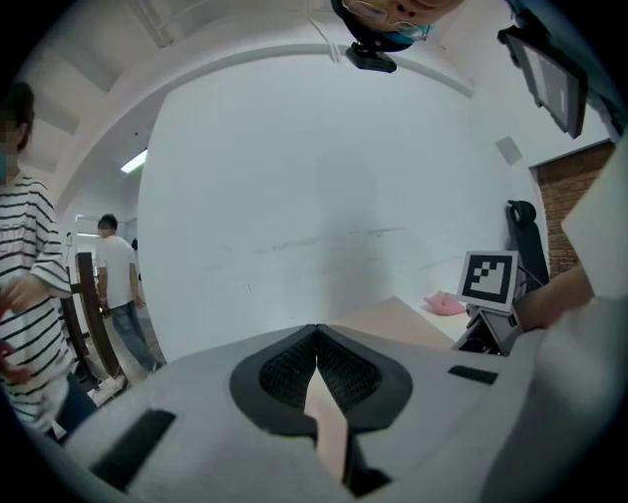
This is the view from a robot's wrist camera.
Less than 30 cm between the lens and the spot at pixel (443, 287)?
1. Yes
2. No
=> 2
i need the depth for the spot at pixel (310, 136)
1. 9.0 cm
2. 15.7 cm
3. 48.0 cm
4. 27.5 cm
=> 3
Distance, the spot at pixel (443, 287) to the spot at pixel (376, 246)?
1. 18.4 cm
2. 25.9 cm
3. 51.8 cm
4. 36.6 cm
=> 4
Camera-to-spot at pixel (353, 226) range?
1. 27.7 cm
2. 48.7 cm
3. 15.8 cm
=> 2
